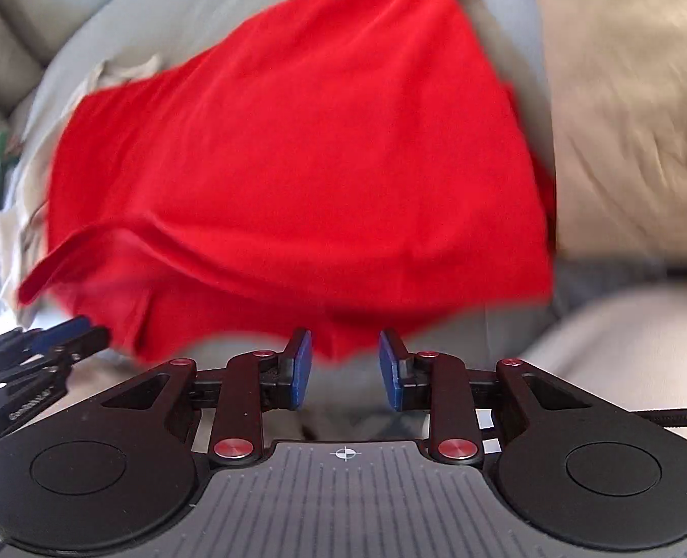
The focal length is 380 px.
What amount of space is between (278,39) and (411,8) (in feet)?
0.377

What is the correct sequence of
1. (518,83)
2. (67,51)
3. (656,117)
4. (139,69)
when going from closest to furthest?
(656,117) → (518,83) → (139,69) → (67,51)

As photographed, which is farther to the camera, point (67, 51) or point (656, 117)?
point (67, 51)

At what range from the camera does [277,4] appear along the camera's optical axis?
0.900ft

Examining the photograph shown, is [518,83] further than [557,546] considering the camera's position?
Yes

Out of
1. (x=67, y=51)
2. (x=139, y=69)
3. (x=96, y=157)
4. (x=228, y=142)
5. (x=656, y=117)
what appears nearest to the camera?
(x=656, y=117)

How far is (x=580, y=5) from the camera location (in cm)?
10.7

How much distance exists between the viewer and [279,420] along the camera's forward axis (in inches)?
8.98

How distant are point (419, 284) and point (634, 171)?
0.108 meters

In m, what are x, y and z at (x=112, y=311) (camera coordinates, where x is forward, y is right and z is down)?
(0.269, -0.189, 0.029)

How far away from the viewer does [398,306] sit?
0.181 meters

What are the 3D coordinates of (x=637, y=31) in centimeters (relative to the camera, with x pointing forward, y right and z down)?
(9.0, 11.5, -9.4)

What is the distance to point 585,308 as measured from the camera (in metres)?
0.168

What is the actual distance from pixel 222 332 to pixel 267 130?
0.132 meters

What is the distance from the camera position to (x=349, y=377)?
0.701ft

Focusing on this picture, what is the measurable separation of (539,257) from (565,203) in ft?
0.093

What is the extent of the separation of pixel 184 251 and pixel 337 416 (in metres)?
0.140

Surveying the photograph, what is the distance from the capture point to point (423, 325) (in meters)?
0.191

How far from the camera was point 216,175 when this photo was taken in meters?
0.233

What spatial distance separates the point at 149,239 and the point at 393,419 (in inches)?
7.64

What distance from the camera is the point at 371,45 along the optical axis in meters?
0.206

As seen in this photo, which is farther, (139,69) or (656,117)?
(139,69)

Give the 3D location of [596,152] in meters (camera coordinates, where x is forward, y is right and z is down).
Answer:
(0.117, 0.098, -0.047)
